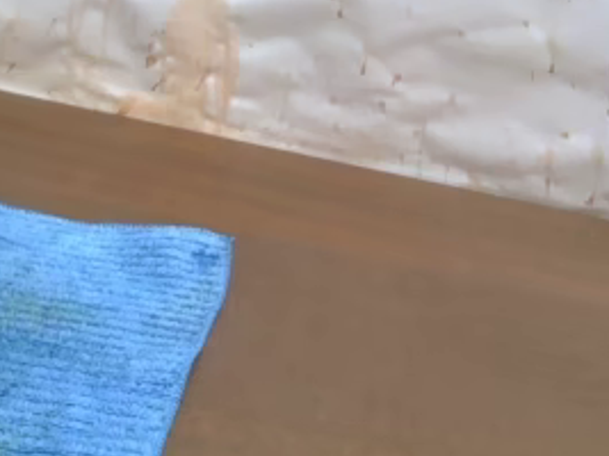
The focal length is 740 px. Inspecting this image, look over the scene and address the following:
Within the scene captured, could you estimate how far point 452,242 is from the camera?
0.530 m

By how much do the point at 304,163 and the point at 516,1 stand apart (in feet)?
0.671

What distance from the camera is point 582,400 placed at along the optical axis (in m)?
0.399

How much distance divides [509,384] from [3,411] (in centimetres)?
25.4

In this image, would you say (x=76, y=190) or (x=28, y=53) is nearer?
(x=76, y=190)

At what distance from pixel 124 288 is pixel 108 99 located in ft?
0.846

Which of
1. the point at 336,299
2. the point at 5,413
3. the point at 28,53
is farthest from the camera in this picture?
the point at 28,53

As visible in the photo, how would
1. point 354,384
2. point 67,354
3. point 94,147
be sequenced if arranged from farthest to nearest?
point 94,147 > point 354,384 > point 67,354

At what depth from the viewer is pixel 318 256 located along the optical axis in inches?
18.86

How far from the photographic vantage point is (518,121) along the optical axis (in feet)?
1.955

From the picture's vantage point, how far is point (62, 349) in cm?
35.6

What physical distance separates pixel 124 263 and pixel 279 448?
0.153 m

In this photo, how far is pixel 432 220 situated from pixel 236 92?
0.622ft

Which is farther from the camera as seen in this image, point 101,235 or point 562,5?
point 562,5

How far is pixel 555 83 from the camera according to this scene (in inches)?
22.84

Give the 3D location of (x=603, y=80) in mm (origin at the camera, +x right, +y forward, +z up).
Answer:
(236, 576, 116)

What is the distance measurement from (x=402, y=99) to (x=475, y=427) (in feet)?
1.010

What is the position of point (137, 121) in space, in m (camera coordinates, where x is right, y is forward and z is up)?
(-0.134, 0.608, 0.085)

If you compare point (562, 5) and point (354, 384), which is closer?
point (354, 384)

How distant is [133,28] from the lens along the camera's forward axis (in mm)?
591

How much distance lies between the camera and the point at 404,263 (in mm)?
491

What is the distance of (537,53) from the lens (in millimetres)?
572

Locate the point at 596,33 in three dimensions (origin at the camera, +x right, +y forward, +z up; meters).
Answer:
(0.225, 0.562, 0.149)
